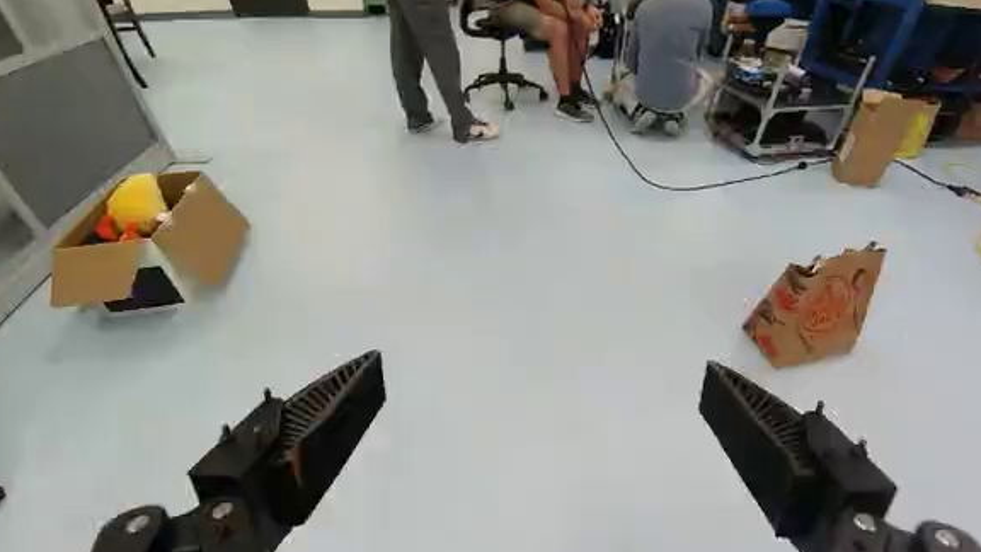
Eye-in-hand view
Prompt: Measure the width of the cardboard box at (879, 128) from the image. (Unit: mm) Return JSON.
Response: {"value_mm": 241}

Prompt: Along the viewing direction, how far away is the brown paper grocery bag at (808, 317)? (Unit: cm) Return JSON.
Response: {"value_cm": 119.8}

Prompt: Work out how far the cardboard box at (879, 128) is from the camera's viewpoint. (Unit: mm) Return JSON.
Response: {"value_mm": 1998}

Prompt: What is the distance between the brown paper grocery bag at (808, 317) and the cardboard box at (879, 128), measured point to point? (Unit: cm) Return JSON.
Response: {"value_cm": 147.4}

